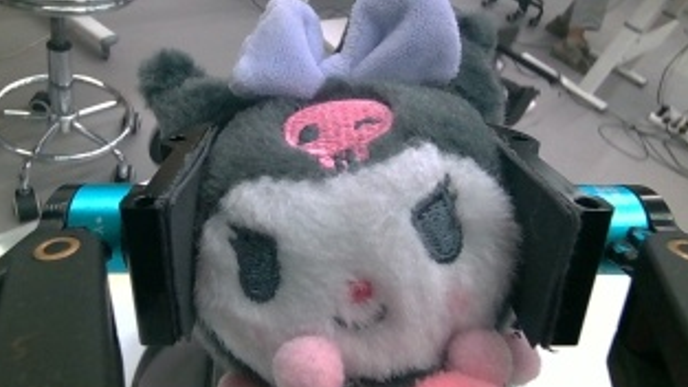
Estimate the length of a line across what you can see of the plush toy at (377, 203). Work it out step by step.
True span ≈ 5.5 cm
Edge pixels: (199, 227), (502, 187)
Apparent span = √((502 − 199)² + (227 − 187)²) = 306 px
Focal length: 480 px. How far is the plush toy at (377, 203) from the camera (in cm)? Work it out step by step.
Depth = focal length × true span ÷ apparent span = 480 × 5.5 ÷ 306 = 8.6 cm
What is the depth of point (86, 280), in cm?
6.5
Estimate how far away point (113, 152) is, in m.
1.191
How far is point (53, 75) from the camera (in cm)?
104.1
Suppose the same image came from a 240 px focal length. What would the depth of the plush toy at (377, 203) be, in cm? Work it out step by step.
Depth = focal length × true span ÷ apparent span = 240 × 5.5 ÷ 306 = 4.3 cm
